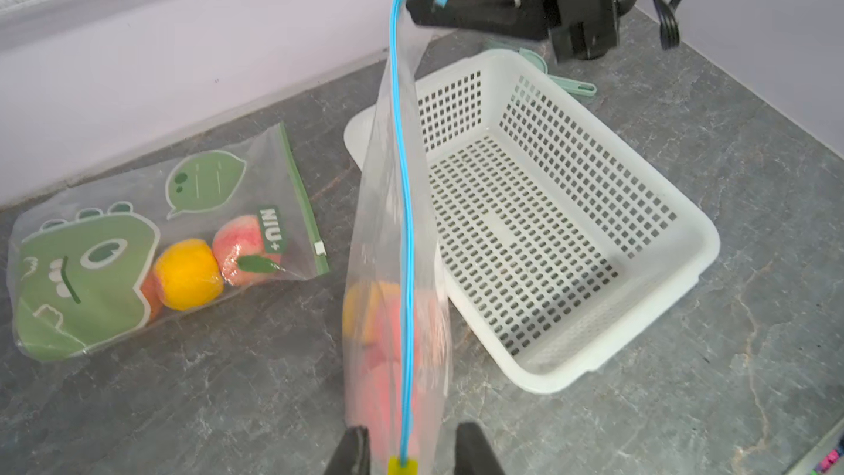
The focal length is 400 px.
- the yellow fruit @ (x=186, y=271) L/R: left
- the bag @ (x=151, y=241) L/R: left
- gripper advance to level with the yellow fruit @ (x=186, y=271) (centimeters): 29
- the bag @ (x=151, y=241) range from camera (centimeters): 43
